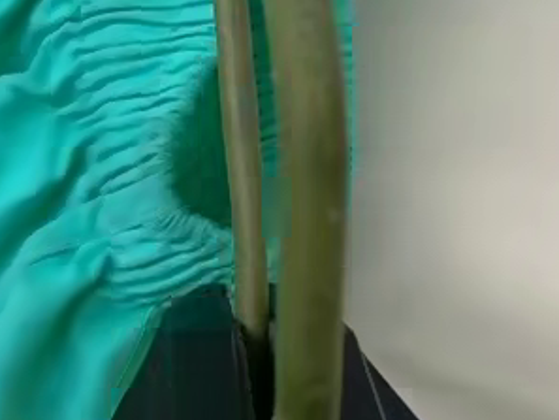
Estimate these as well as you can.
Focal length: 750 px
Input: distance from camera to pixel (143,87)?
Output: Close to 10.4 centimetres.
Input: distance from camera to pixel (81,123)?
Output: Close to 10.8 centimetres.
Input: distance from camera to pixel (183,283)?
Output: Close to 10.3 centimetres.
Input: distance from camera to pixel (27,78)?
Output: Close to 11.2 centimetres.
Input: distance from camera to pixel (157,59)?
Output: Close to 10.4 centimetres.
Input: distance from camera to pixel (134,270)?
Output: Close to 10.4 centimetres.
